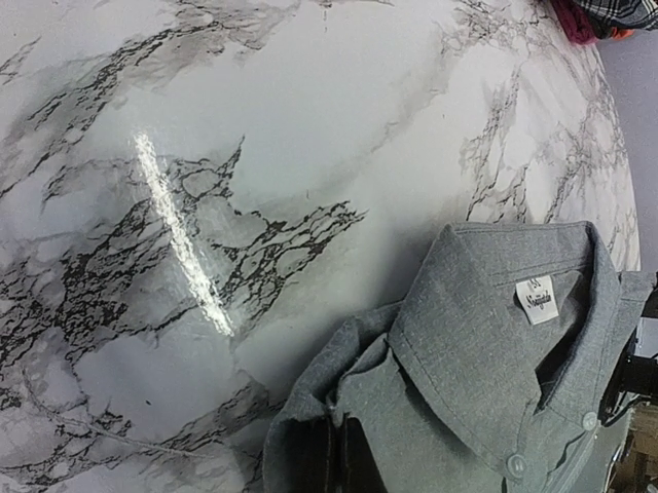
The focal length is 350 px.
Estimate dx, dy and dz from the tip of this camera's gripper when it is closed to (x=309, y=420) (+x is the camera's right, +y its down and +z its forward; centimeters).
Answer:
(-0.9, 0.0, 0.9)

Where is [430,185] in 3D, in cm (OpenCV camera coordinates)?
(4.7, -3.4, 16.4)

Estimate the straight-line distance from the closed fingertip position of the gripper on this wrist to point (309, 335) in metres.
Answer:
0.046

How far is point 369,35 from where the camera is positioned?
0.476 ft

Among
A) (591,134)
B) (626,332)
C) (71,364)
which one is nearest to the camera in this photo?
(71,364)

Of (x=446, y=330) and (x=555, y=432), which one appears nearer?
(x=446, y=330)

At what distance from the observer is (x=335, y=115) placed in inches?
5.39

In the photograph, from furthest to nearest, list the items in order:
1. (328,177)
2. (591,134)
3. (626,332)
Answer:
(591,134)
(626,332)
(328,177)

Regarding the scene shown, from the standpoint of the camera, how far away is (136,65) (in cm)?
9.5

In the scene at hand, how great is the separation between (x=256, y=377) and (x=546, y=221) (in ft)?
0.760

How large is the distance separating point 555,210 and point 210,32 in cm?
26.8

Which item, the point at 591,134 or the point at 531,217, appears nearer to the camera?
the point at 531,217

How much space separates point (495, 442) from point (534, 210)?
0.539ft

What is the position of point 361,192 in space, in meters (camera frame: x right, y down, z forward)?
(0.011, -0.026, 0.144)

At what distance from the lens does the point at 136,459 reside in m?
0.097

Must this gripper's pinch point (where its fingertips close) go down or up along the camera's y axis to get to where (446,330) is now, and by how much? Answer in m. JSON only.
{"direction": "up", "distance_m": 0.024}

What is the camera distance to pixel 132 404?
0.321 feet

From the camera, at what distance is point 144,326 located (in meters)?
0.101

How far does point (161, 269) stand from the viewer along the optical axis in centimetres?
10.4

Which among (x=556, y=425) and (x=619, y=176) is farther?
(x=619, y=176)

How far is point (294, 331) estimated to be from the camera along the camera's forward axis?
12.9 cm

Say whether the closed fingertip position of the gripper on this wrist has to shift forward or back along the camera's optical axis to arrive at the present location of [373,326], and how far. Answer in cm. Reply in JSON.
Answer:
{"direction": "forward", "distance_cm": 3.1}

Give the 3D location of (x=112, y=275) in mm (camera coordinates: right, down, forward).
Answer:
(-72, 7, 96)

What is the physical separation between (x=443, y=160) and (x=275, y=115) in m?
0.092

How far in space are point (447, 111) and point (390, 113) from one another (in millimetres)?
43

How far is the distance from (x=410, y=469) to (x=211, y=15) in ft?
0.655

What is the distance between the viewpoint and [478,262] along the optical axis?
131 millimetres
